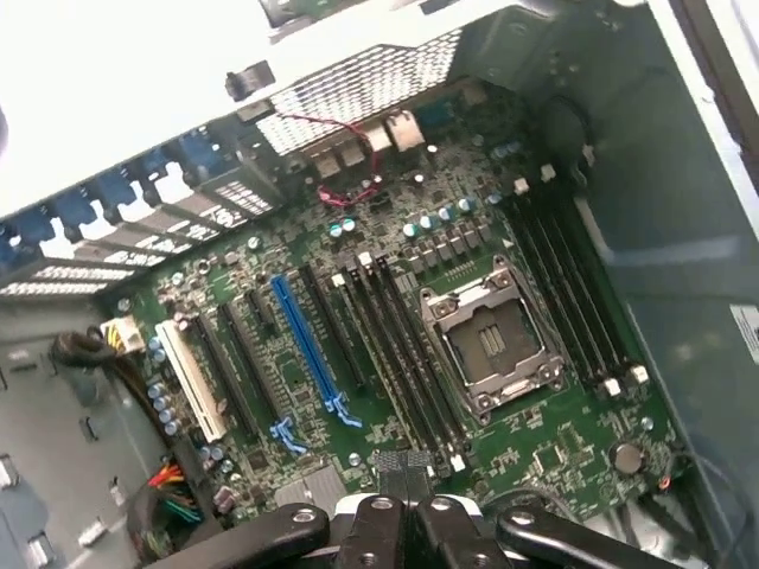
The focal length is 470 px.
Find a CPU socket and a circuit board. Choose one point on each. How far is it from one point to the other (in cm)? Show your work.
CPU socket: at (493, 332), depth: about 32.5 cm
Circuit board: at (323, 319), depth: about 31.8 cm
Difference in the image plane: about 11.8 cm
Depth difference = 32.5 - 31.8 = 0.7 cm
Distance = sqrt(difference in the image plane^2 + depth difference^2) = sqrt(11.8^2 + 0.7^2) = 11.8 cm
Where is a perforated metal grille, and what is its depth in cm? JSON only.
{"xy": [383, 76], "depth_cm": 24.3}
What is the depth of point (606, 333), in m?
0.325
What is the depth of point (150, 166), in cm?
21.0
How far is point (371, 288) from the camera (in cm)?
32.4
